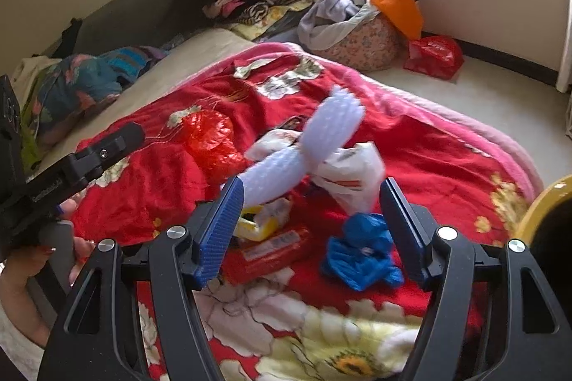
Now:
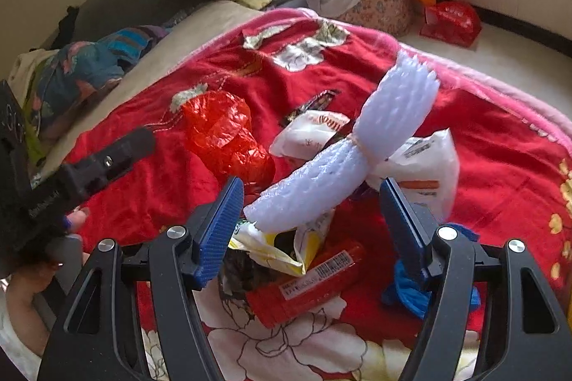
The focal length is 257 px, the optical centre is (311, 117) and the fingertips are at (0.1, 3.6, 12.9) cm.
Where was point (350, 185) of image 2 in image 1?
[292, 178]
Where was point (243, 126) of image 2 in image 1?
[226, 136]
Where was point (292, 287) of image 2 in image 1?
[252, 252]
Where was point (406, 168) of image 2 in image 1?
[340, 170]
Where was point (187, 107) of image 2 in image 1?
[186, 119]
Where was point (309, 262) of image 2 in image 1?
[266, 235]
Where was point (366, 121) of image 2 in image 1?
[308, 134]
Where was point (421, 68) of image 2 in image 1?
[348, 96]
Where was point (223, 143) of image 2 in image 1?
[211, 147]
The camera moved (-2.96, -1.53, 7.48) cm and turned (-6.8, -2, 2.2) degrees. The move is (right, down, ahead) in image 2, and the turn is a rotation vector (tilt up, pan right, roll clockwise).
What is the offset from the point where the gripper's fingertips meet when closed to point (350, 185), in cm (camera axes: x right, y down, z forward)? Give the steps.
Same point in image 1: (292, 178)
Lens distortion: small
With the camera's turn undone = (292, 178) rotated by (6.8, 2, -2.2) degrees = (303, 147)
Disparity in x = 303 - 350 = -47 px
Pixels from centre = 303 - 311 = -8 px
Depth = (focal length * move right - pixels from centre * move ahead) / disparity = (257 * (-2.96) - (-8) * 7.48) / (-47) = (-760.72 - (-59.84)) / (-47) = -700.88 / (-47) = 14.9 cm
Right of the camera ~ 2.3 cm
Down from the camera ~ 4.1 cm
Offset = (right, down, depth) - fingertips = (2.3, 4.1, 14.9) - (0.1, 3.6, 12.9) = (2.2, 0.5, 2.0) cm
Between the fingers? no
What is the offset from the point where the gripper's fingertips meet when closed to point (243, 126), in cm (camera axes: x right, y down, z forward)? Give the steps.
Same point in image 1: (226, 136)
Lens distortion: too large to triangulate
Depth by eye ~ 20.8 cm
Right of the camera ~ -5.7 cm
Down from the camera ~ 0.8 cm
Offset = (right, down, depth) - fingertips = (-5.7, 0.8, 20.8) - (0.1, 3.6, 12.9) = (-5.8, -2.8, 7.9) cm
Between the fingers? no
